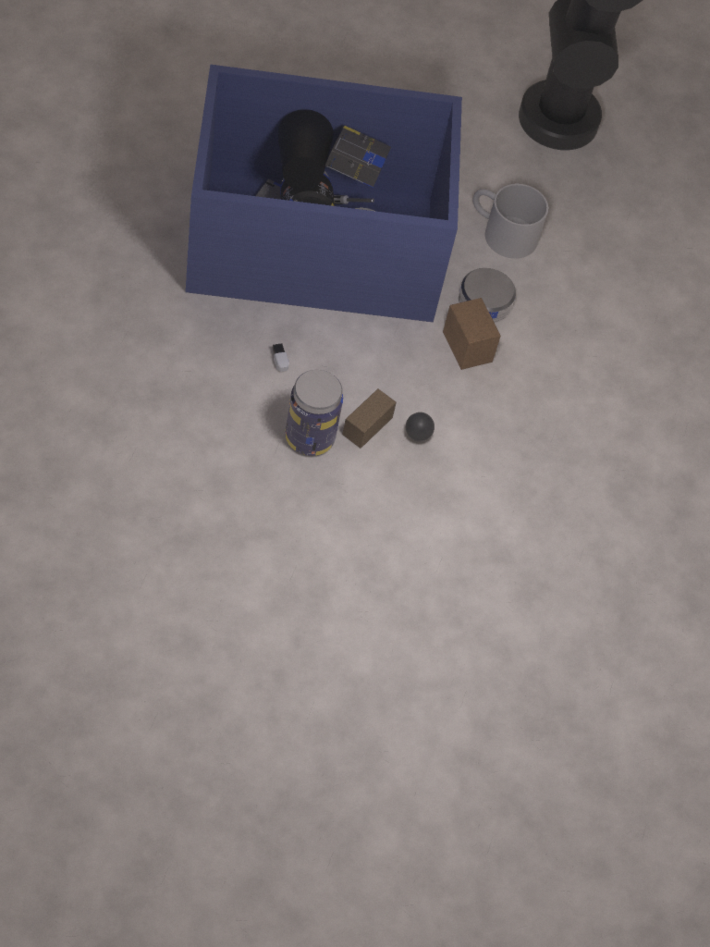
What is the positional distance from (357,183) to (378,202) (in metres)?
0.04

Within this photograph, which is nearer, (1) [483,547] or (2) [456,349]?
(1) [483,547]

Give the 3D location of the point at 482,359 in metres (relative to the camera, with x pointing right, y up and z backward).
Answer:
(0.191, 0.172, -2.615)

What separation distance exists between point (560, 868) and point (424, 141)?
1128 millimetres

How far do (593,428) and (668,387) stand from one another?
149 mm

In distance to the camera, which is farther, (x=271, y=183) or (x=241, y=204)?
(x=271, y=183)

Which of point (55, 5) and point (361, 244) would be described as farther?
point (55, 5)

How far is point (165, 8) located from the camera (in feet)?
9.69

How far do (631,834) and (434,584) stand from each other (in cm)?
43.1

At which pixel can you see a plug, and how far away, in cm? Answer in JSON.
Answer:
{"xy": [280, 358], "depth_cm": 257.0}

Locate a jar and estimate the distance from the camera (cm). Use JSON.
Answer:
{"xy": [313, 412], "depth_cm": 241.2}

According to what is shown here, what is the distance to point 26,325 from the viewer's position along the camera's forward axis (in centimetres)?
256.8

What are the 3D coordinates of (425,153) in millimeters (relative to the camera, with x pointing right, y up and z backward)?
(110, 497, -2706)

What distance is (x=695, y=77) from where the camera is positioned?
3018mm

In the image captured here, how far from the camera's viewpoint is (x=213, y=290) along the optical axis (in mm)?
2628

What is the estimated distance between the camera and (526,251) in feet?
8.99

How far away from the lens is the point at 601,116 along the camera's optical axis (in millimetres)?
2895

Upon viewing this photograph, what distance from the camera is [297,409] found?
2.42 metres

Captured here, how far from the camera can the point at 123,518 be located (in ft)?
7.92
